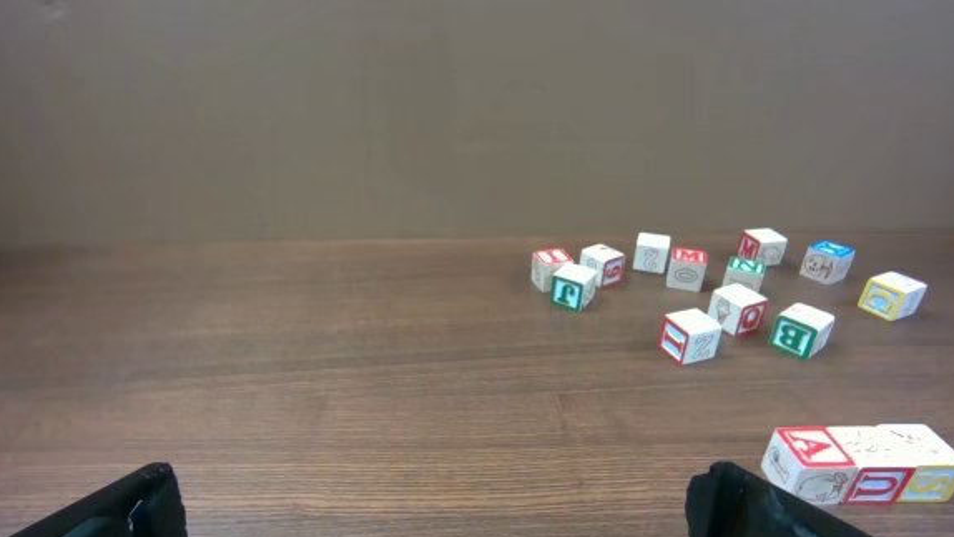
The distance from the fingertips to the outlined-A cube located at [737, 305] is forty-one centimetres.
